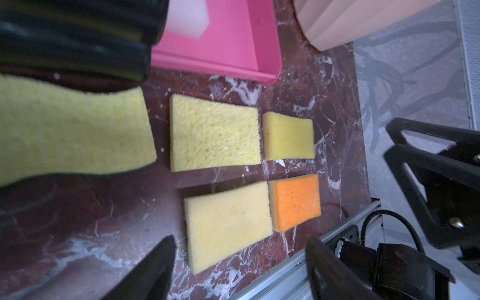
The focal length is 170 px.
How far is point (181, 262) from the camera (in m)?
0.183
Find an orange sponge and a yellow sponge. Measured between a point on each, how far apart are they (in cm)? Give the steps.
Orange sponge: at (294, 194), depth ≈ 27.3 cm
Yellow sponge: at (214, 129), depth ≈ 20.3 cm
Difference in the image plane ≈ 15.0 cm
Depth difference = 27.3 - 20.3 = 7.0 cm
Straight-line distance = √(difference in the image plane² + depth difference²) = √(15.0² + 7.0²) = 16.6 cm
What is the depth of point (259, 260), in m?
0.247
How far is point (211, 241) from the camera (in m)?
0.183
